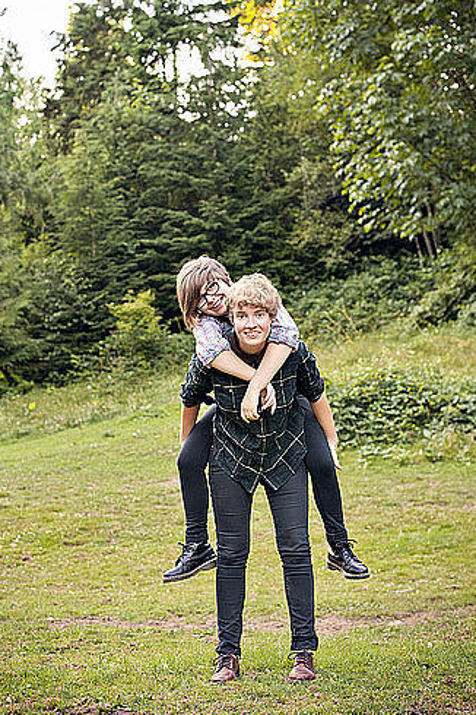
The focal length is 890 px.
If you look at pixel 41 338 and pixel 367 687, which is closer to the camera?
pixel 367 687

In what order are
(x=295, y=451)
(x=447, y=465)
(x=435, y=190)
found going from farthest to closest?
1. (x=435, y=190)
2. (x=447, y=465)
3. (x=295, y=451)

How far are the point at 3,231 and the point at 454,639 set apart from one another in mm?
18775

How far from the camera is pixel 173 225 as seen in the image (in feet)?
86.7

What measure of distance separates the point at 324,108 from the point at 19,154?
10.1 metres

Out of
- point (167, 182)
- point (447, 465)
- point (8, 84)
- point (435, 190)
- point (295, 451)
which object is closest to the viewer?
point (295, 451)

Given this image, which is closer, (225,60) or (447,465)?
(447,465)

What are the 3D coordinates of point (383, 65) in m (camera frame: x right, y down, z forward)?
(2.35, -4.73, 14.29)

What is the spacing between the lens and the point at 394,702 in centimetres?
426

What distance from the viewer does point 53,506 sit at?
36.7 ft

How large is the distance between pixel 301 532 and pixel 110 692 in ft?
4.45

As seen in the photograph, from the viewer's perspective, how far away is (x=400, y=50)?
13.4 meters

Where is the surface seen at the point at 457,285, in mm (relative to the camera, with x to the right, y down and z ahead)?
(5071, -1653, 20483)

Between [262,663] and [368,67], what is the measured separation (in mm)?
12551

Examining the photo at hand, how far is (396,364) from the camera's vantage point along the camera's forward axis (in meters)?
15.5

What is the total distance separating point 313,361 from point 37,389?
18.7 m

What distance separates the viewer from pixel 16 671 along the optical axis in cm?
510

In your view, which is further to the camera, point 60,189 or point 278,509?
point 60,189

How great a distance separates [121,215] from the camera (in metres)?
25.9

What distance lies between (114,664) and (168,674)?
0.42 metres

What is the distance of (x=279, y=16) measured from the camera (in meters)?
16.1

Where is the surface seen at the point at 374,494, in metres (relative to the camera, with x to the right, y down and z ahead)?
(1.64, 1.65, 10.69)

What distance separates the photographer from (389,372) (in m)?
14.3
